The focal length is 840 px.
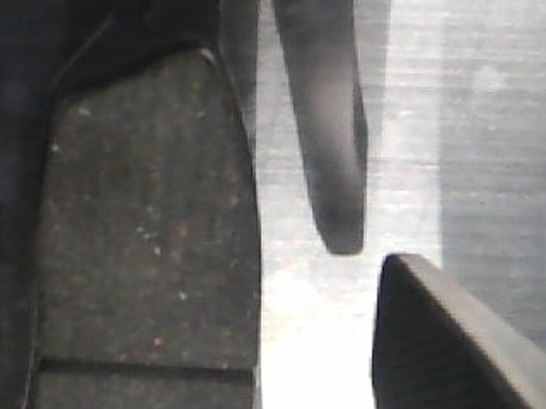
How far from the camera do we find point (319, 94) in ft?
0.446

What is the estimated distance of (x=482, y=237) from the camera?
0.149 meters

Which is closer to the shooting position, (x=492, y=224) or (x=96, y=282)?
(x=96, y=282)

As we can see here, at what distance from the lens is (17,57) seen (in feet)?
0.418

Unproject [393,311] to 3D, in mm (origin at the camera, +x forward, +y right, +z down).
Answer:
(121, 16, 14)

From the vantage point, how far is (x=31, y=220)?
13.8cm

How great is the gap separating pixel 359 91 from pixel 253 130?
0.059 feet

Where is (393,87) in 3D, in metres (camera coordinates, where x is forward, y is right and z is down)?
(0.137, 0.019, -0.019)

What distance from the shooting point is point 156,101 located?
0.117 m

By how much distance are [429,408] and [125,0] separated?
0.071 metres

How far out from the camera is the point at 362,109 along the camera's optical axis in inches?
5.43

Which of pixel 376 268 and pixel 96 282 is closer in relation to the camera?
pixel 96 282

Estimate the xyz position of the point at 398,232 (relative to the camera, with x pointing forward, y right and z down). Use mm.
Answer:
(147, 21, 4)

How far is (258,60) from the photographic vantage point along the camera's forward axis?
0.133m

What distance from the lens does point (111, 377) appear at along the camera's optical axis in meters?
0.129

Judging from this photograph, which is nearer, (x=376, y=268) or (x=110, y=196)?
(x=110, y=196)

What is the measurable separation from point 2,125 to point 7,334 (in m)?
0.038

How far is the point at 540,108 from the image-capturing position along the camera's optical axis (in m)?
0.142

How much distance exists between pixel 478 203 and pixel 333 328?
0.032 meters

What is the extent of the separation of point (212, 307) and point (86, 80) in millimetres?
39
